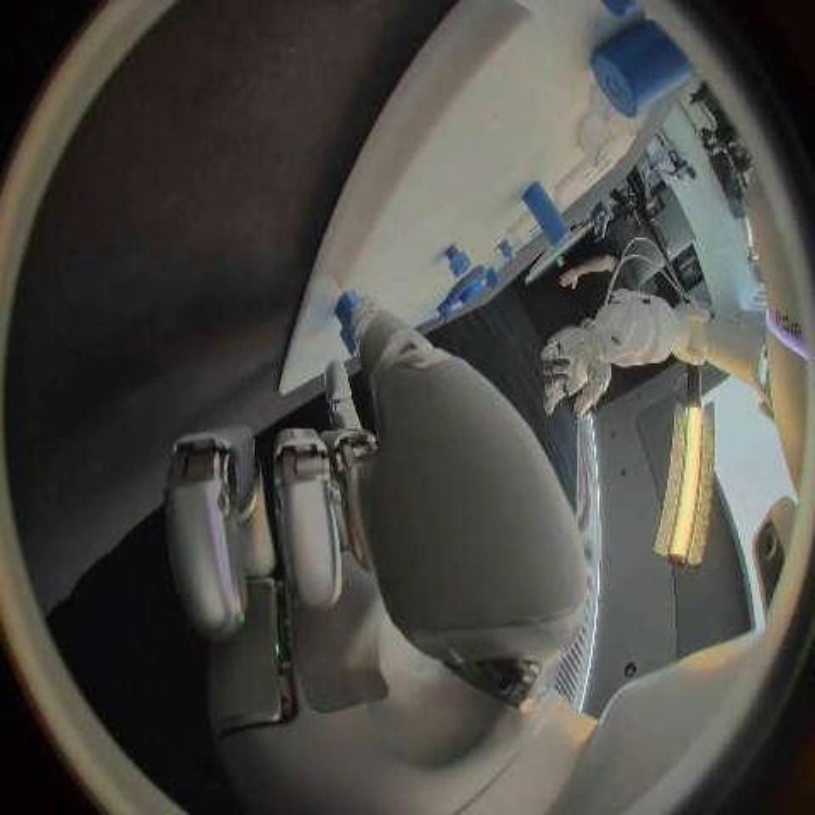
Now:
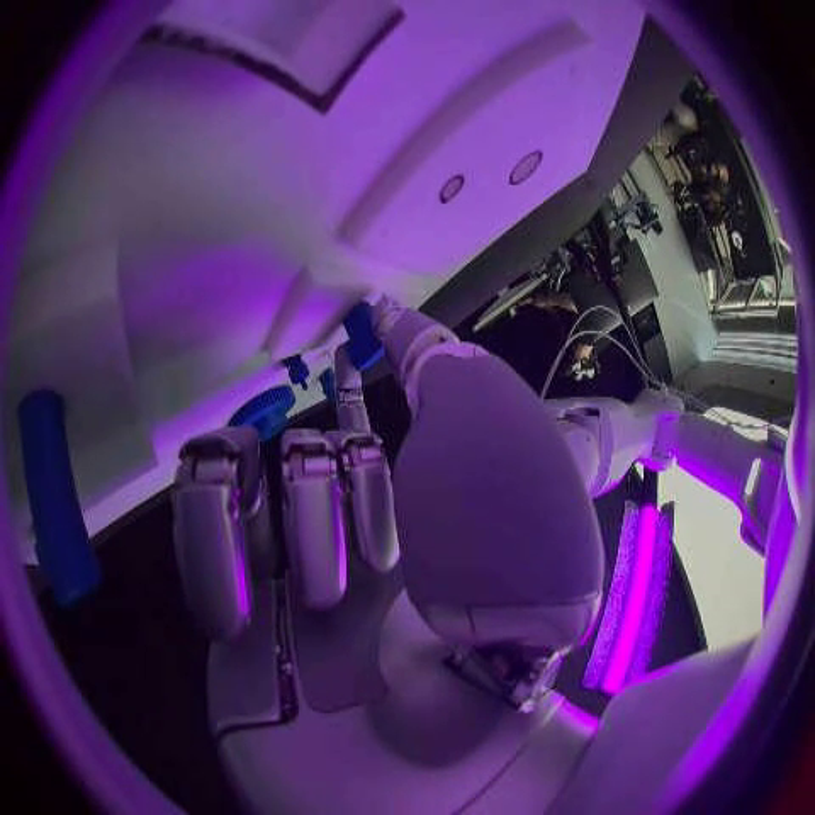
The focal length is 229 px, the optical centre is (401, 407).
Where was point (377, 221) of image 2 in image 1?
[568, 185]
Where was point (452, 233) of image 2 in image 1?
[574, 191]
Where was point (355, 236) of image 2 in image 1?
[560, 189]
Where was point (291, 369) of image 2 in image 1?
[505, 249]
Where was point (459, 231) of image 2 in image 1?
[576, 190]
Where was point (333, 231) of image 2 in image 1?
[555, 185]
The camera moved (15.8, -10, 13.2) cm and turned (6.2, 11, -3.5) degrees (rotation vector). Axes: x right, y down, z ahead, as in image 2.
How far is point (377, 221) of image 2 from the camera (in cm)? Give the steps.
Same point in image 1: (568, 185)
Lens distortion: too large to triangulate
Depth by eye: about 7.5 cm
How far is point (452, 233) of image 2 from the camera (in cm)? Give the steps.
Same point in image 1: (574, 191)
Lens distortion: too large to triangulate
Depth by eye: about 11.6 cm
